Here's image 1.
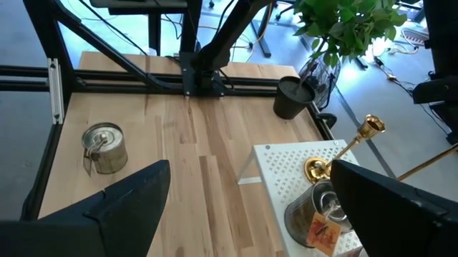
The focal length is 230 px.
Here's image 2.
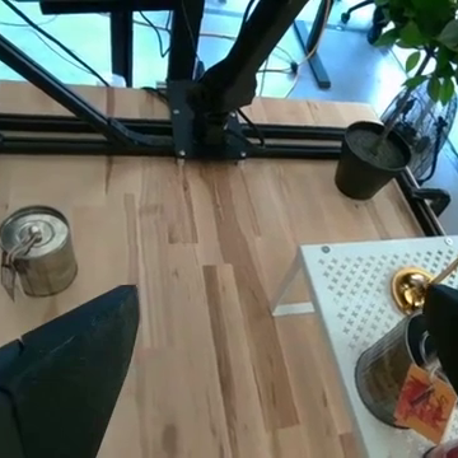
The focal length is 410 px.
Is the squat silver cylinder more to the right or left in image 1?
Left
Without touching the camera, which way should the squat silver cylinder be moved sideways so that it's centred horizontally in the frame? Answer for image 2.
Right
